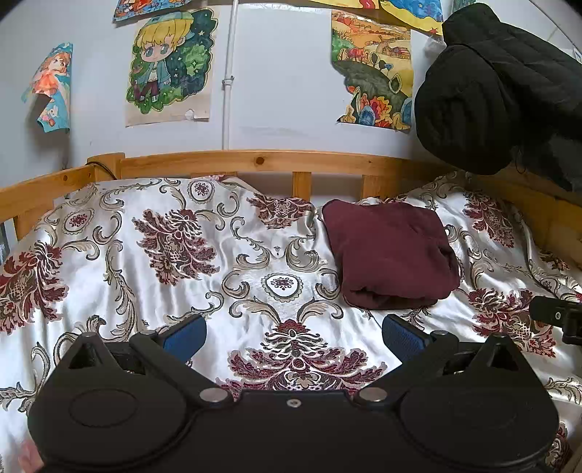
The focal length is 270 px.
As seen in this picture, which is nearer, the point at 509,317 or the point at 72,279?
the point at 72,279

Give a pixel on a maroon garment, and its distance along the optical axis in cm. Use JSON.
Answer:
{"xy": [389, 255], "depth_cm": 40.7}

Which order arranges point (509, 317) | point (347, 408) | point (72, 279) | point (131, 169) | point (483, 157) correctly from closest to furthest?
1. point (347, 408)
2. point (72, 279)
3. point (509, 317)
4. point (483, 157)
5. point (131, 169)

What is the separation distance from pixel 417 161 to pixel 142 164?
757 millimetres

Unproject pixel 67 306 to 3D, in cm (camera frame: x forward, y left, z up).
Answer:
(23.8, 27.2, -6.5)

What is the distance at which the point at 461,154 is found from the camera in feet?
1.55

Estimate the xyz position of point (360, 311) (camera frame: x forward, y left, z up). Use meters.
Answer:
(0.387, -0.098, -0.087)

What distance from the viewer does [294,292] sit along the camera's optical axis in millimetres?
414

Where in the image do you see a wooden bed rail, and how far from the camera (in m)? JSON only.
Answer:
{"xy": [254, 160], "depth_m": 0.652}

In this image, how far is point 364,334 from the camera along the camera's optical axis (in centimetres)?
34.4

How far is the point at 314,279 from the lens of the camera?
447 millimetres

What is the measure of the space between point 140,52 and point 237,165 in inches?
19.18

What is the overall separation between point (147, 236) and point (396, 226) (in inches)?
17.63

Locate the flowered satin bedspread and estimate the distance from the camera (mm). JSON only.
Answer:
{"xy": [174, 255], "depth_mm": 435}

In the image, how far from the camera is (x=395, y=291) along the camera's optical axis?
0.36 m

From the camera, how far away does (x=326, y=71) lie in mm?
640

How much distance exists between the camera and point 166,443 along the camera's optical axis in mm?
44

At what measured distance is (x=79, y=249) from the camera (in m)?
0.32

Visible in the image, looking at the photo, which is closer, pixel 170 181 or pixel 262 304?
pixel 262 304

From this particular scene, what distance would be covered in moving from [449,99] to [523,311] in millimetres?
420
